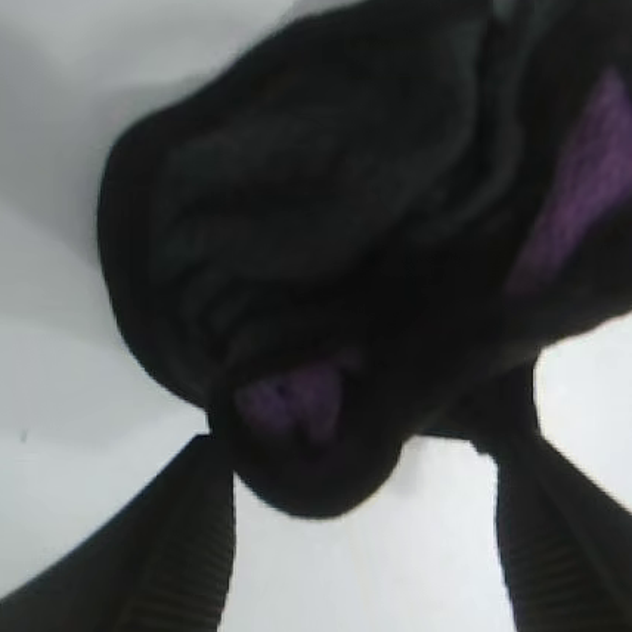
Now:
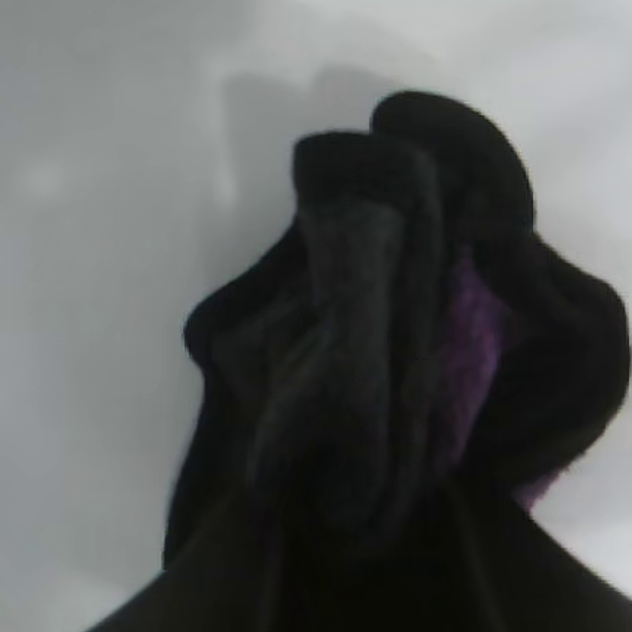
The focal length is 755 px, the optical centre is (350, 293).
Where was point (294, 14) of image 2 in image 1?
out of view
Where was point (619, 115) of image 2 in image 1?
out of view
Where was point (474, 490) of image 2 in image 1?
on the gripper
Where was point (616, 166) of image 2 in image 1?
out of view
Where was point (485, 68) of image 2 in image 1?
out of view
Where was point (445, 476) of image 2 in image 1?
on the gripper
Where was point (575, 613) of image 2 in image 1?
on the gripper
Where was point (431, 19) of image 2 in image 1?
out of view
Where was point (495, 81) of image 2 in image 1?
out of view
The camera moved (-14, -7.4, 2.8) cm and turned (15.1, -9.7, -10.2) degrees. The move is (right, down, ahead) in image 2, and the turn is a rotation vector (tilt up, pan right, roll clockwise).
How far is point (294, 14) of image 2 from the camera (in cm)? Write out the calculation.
Same point in image 1: out of view, so can't triangulate
Depth ≈ 13.6 cm
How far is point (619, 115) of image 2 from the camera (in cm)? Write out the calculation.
Same point in image 1: out of view, so can't triangulate
Depth ≈ 13.3 cm
